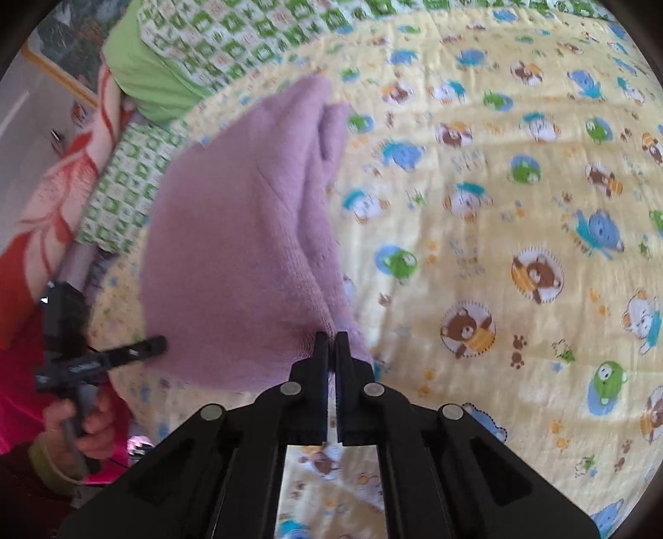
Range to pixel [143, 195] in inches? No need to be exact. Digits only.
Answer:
18
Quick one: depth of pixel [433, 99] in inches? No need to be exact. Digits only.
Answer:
7
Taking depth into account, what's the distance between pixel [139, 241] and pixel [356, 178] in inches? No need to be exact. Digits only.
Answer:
20
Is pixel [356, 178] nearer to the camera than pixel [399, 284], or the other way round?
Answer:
pixel [399, 284]
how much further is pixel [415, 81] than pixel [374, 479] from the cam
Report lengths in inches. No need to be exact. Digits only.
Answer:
3
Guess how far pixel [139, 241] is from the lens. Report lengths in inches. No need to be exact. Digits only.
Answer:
17
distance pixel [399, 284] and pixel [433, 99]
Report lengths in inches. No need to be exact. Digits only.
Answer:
7
